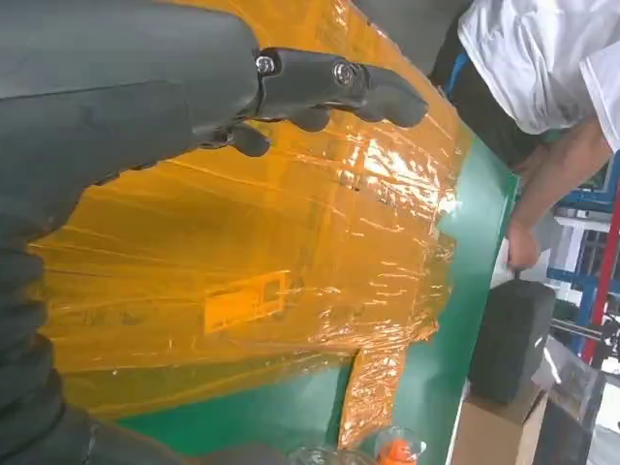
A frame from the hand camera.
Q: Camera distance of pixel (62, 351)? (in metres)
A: 0.224 metres.
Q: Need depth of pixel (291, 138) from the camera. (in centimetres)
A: 32.6 centimetres.
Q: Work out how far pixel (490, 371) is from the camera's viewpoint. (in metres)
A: 0.820 metres.
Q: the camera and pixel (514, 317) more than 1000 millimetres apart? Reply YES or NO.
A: NO.
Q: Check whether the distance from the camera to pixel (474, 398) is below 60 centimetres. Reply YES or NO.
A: NO.
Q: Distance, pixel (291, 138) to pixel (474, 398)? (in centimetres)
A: 78.2 centimetres.
